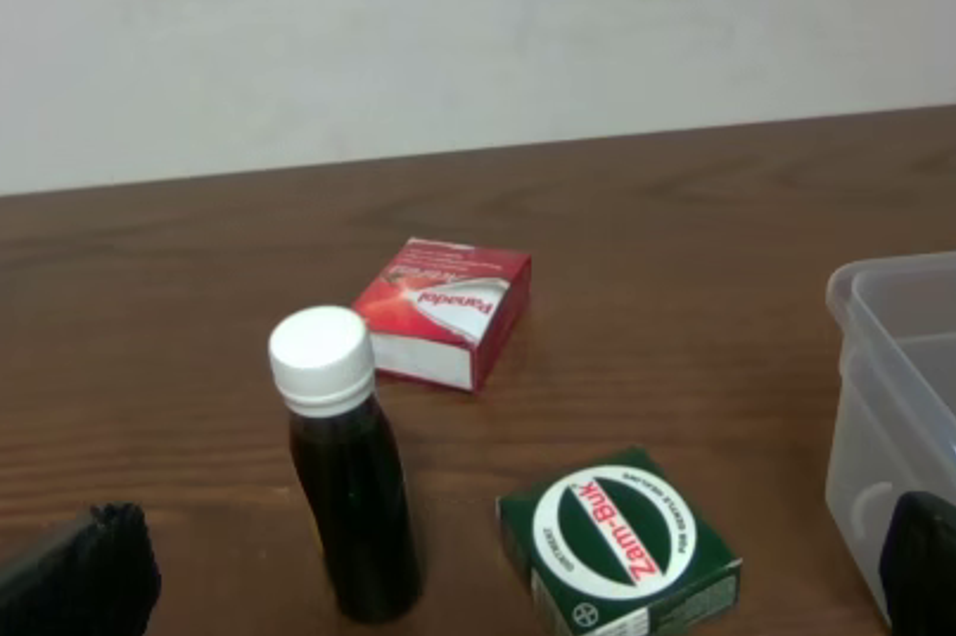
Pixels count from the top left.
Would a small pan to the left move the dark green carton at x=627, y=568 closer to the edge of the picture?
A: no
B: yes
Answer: B
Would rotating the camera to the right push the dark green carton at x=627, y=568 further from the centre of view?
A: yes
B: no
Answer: B
